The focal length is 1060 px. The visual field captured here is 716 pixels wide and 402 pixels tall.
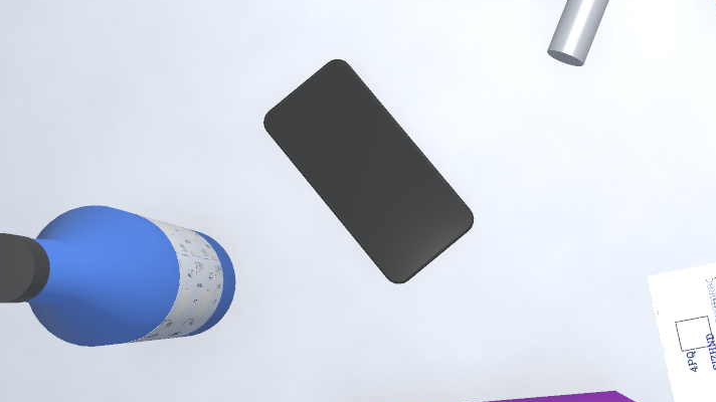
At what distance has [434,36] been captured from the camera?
0.760 meters

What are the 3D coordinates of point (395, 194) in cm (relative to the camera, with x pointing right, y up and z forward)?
(2.6, 0.5, 74.3)

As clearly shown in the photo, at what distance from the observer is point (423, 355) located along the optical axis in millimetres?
738

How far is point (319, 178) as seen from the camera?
0.749 meters

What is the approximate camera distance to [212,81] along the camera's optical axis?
0.772 m

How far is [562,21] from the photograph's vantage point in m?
0.731

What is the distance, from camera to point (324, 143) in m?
0.751

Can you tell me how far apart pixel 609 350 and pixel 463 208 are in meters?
0.140

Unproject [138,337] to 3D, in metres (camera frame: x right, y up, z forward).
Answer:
(-0.123, -0.076, 0.597)

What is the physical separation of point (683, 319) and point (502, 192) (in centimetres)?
15.1

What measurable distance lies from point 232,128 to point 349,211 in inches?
4.16

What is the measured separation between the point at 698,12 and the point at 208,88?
1.158ft

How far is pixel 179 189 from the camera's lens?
76.7 cm

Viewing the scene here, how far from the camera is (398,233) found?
740mm

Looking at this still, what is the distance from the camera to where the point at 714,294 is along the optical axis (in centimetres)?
72.3

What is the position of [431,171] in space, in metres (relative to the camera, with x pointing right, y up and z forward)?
(0.052, 0.021, 0.742)
